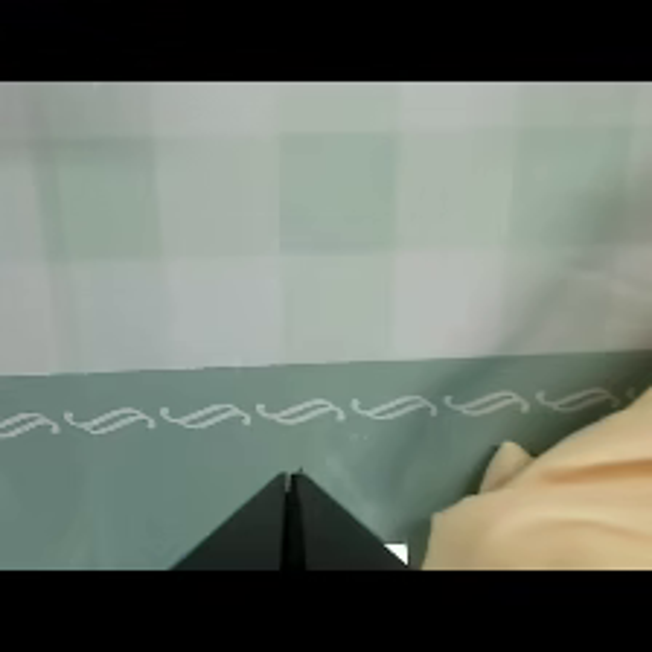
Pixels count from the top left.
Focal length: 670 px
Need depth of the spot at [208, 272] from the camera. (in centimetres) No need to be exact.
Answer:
24 cm
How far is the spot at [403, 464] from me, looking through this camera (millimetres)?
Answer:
273 mm
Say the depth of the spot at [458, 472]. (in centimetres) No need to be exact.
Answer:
28 cm
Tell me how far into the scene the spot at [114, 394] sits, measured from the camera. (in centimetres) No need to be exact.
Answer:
25 cm
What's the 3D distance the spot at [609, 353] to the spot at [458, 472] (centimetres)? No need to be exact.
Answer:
8 cm
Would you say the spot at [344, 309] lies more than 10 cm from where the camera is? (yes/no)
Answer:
yes
